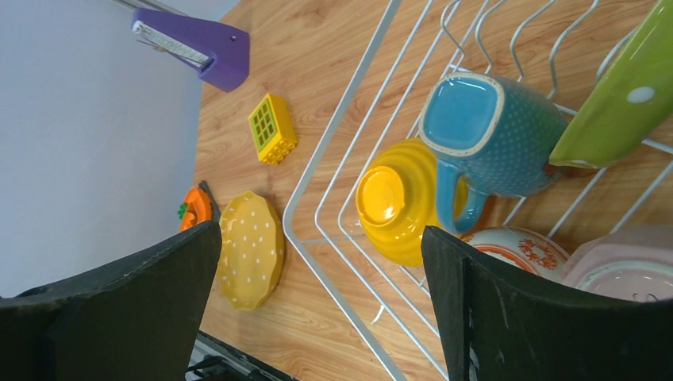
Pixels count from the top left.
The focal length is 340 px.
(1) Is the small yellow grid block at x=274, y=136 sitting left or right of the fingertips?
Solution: left
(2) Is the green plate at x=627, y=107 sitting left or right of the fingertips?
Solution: right
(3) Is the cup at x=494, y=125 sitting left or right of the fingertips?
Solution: right
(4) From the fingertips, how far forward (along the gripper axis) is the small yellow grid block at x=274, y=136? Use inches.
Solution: 12.3
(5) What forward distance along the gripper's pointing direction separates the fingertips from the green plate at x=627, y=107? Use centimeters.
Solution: 2.2
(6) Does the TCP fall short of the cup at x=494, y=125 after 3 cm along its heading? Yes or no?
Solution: yes
